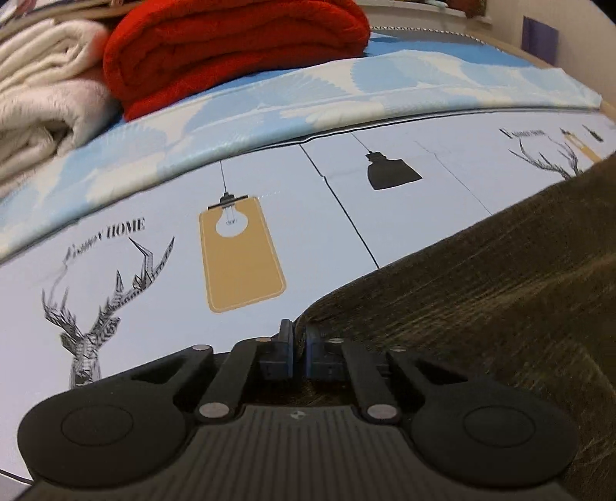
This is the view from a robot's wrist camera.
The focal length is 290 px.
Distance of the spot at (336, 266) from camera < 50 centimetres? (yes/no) yes
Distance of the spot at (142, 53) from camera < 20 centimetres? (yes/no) no
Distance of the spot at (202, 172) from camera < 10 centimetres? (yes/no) no
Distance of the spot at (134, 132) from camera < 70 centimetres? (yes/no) yes
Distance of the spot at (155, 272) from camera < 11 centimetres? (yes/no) no
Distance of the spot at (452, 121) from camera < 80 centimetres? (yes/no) yes
